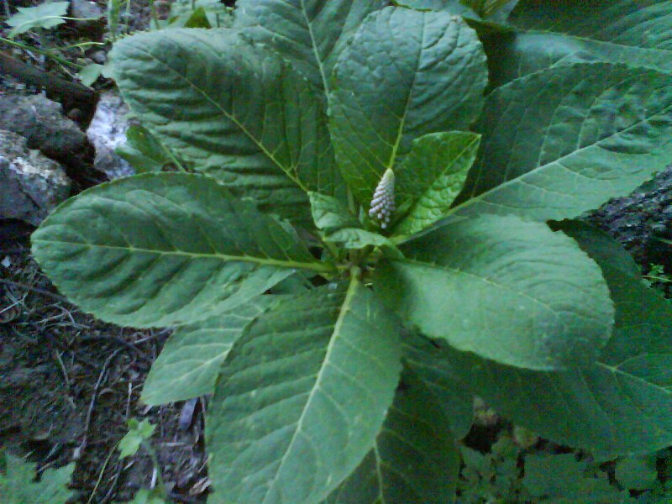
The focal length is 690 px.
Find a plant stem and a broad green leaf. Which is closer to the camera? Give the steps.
Plant stem: at (155, 466), depth ≈ 63.4 cm
Broad green leaf: at (165, 249), depth ≈ 41.6 cm
Depths: 41.6 < 63.4
Closer to the camera: broad green leaf
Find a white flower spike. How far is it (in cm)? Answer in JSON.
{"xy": [383, 199], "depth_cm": 44.4}
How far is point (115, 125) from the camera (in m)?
0.741
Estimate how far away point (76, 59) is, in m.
0.807
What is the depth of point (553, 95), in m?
0.457
